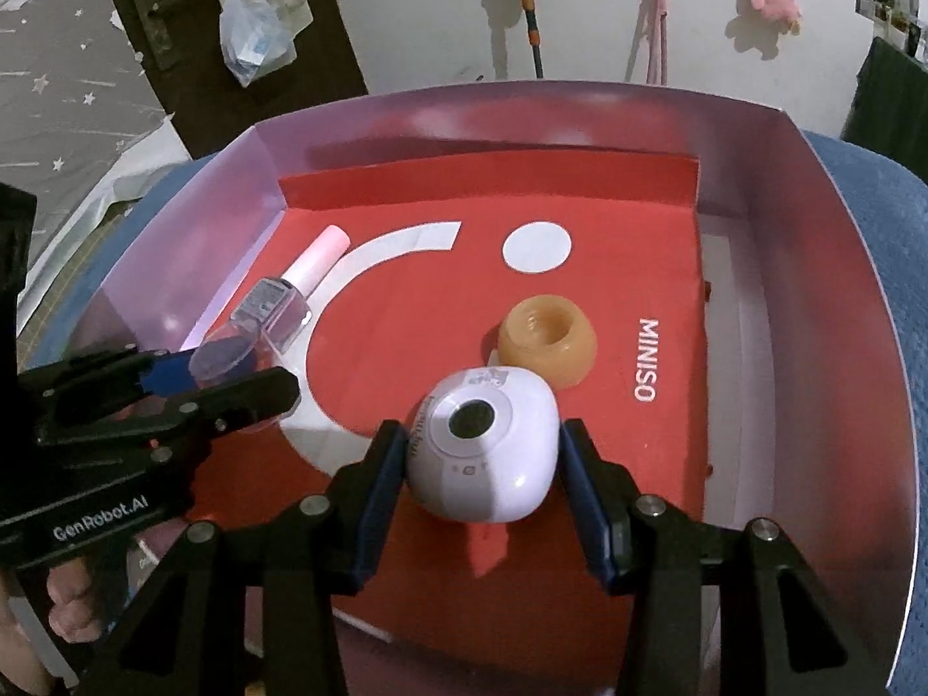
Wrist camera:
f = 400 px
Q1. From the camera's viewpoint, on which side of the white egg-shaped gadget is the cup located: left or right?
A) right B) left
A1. B)

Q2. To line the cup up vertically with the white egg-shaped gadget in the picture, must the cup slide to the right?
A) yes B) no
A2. A)

